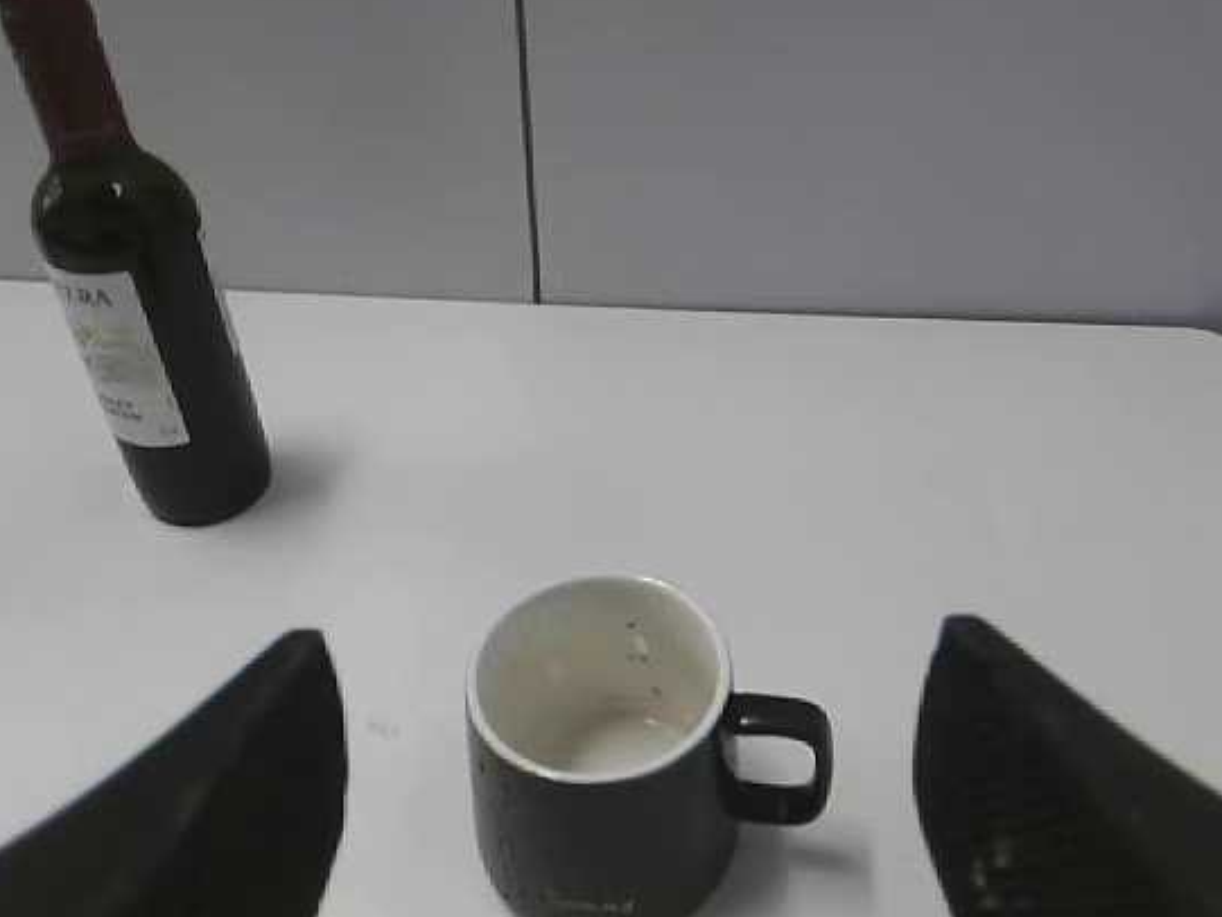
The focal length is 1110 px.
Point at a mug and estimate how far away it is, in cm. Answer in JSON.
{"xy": [606, 710], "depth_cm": 39.3}
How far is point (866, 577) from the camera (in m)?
0.462
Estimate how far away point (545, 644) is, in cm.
35.8
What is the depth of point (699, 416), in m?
0.541
